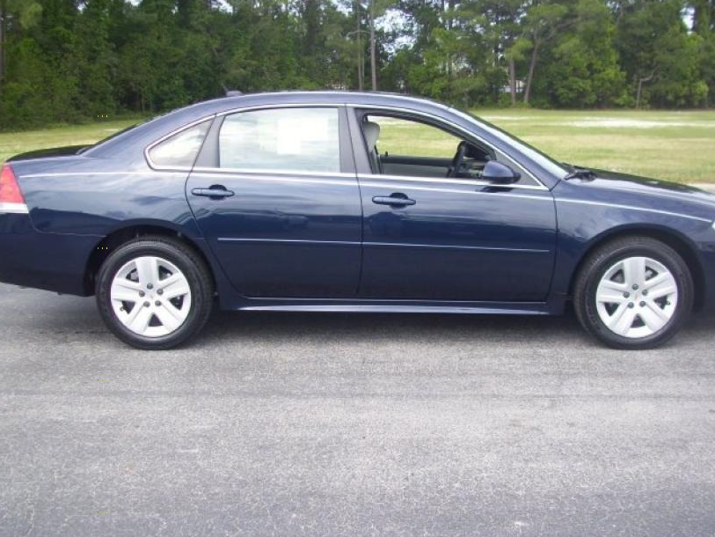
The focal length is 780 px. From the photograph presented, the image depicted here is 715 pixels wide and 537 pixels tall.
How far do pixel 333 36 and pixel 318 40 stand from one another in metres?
2.83

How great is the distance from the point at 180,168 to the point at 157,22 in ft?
159

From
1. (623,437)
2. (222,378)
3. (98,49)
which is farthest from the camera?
(98,49)

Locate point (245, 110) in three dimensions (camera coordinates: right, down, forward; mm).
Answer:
(-705, -997, 4986)

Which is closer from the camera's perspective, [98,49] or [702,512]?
[702,512]

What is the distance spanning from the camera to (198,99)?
169ft

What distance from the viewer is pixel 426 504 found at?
302 cm

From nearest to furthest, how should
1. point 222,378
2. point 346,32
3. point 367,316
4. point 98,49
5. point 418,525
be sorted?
point 418,525
point 222,378
point 367,316
point 98,49
point 346,32

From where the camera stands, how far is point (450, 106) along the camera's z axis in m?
5.10

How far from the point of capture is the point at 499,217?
4707 mm

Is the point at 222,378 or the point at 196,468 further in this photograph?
the point at 222,378

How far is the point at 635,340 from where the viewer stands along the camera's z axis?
15.7ft

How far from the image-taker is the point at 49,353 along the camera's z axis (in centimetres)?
487

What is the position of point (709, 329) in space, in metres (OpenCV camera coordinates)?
(2.39, 0.42, 5.29)

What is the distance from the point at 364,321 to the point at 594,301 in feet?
5.22

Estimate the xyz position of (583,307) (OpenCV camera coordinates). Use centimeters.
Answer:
(139, 24, 480)

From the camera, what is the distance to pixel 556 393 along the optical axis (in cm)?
413

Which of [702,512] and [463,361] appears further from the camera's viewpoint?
[463,361]

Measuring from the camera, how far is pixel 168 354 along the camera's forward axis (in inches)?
191

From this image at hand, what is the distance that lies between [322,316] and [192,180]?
1433mm

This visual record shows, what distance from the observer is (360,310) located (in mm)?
4920

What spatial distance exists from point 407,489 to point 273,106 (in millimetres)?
2738

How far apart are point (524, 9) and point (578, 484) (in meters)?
64.6
